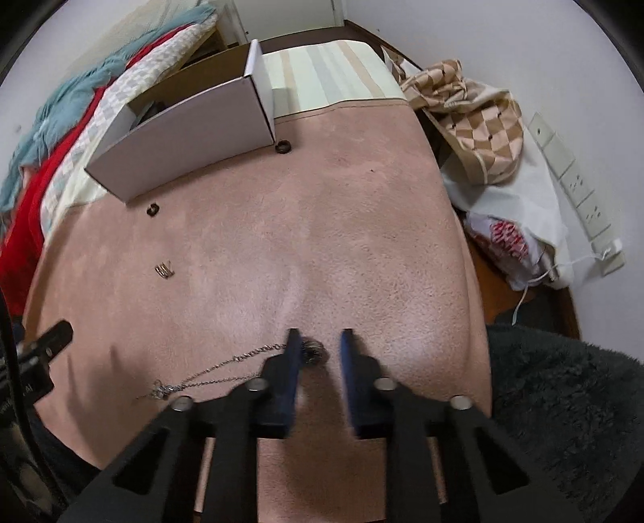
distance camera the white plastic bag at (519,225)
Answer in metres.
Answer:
That's 0.385 meters.
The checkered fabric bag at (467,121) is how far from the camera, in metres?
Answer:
I'd say 0.477 meters.
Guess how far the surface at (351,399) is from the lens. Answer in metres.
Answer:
Estimated at 0.079 meters.
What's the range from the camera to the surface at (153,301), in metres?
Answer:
About 0.154 meters from the camera.
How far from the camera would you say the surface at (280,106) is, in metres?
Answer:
Looks like 0.209 meters.
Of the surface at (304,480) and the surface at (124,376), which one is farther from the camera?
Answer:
Probably the surface at (124,376).
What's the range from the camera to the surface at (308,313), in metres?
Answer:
Its depth is about 0.136 meters.
